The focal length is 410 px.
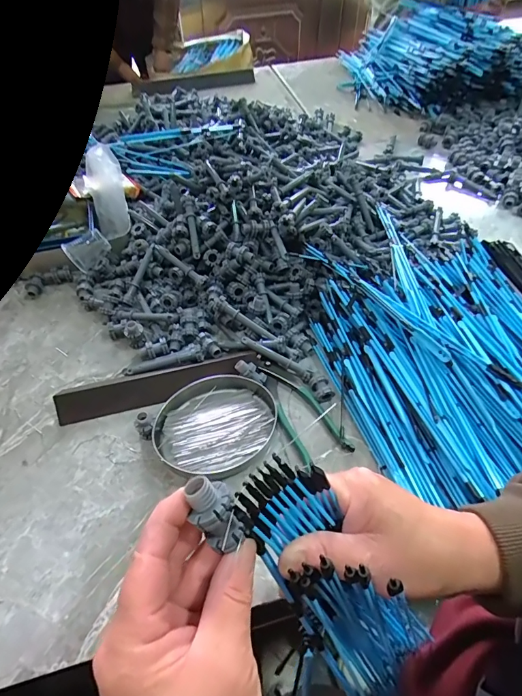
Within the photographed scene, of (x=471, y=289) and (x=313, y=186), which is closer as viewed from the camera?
(x=471, y=289)

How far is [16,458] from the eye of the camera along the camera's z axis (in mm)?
453

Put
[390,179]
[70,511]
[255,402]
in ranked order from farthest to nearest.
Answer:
1. [390,179]
2. [255,402]
3. [70,511]

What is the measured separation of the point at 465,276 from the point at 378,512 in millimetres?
396

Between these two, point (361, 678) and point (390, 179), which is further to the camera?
point (390, 179)

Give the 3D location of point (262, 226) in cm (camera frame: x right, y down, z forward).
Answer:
(0.1, -17.6, 58.7)

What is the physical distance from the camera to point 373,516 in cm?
22.3

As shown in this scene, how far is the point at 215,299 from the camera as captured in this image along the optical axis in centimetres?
55.3

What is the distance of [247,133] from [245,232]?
348 mm

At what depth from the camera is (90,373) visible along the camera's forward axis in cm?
52.4

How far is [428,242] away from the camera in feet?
2.120

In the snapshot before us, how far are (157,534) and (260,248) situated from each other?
490 mm

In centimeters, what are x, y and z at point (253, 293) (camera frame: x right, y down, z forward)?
(-1.1, -7.5, 55.9)

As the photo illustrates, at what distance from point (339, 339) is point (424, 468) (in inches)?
7.23

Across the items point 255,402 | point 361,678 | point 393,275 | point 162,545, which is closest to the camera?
point 162,545

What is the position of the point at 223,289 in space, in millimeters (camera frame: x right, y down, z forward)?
(-53, -84, 581)

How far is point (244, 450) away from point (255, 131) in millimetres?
688

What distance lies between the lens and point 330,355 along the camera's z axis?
0.519 meters

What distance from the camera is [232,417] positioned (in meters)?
0.476

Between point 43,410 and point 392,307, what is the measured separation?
438mm

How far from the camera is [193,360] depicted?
507 mm

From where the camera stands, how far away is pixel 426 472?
41.5 centimetres

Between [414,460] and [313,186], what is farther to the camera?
[313,186]
